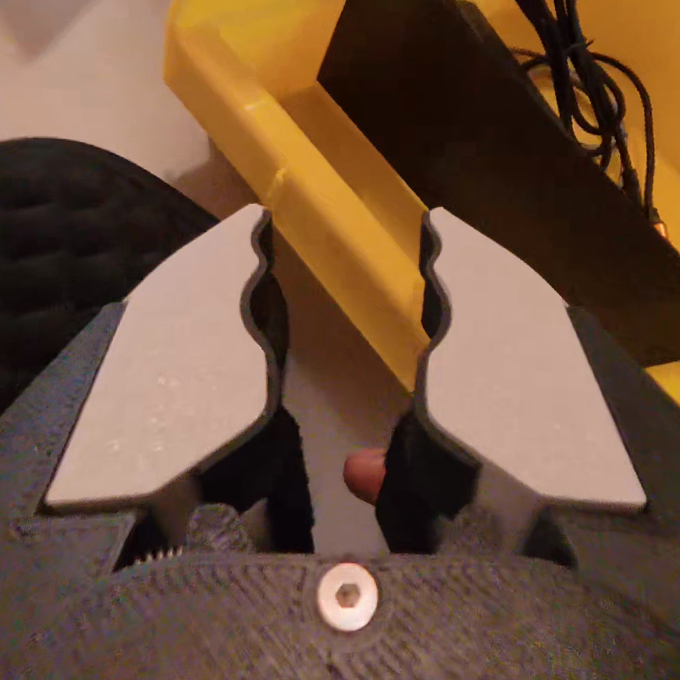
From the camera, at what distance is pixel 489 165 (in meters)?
0.186

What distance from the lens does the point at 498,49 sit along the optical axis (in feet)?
0.679

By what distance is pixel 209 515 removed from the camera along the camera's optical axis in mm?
65

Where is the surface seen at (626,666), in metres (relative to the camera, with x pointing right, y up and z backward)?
(0.026, -0.028, -0.052)

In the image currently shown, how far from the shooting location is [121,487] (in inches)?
2.69

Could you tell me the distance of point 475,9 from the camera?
0.696 ft

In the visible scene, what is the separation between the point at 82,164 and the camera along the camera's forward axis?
6.25 inches

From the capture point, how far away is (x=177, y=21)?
0.147 metres

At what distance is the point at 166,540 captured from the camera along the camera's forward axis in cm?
7.2

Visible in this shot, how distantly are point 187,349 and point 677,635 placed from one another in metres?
0.069

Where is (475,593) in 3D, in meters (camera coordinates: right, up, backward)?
(0.013, -0.024, -0.056)

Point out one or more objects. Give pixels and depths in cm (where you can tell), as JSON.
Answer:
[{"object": "dark hub", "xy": [473, 21]}, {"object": "orange-tipped plug", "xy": [661, 228]}, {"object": "coiled black USB cable", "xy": [576, 57]}, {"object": "yellow bin", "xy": [239, 4], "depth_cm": 15.5}, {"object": "black divider", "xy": [496, 176], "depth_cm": 18.7}]
